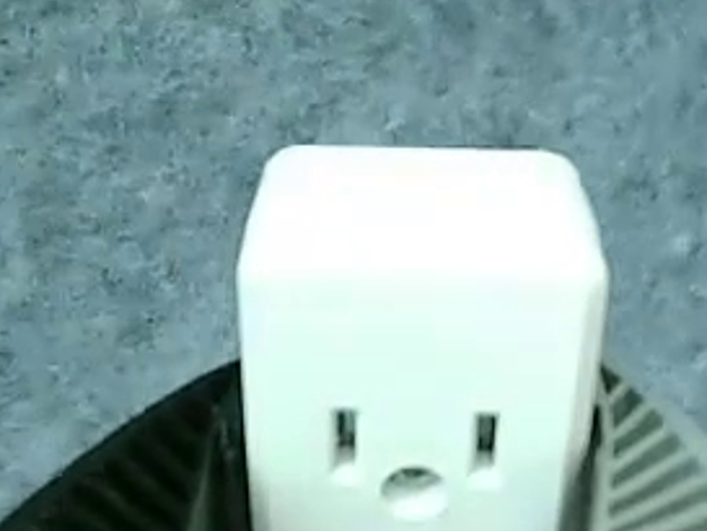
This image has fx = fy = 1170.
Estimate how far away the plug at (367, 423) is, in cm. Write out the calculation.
Real size ≈ 3.1 cm
Edge pixels: (244, 423), (589, 423)
Apparent size = 589 − 244 = 345 px
Depth = focal length × real size / apparent size = 1170 × 3.1 / 345 = 10.5 cm
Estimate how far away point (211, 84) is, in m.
0.179
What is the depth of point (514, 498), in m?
0.107
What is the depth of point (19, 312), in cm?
19.0
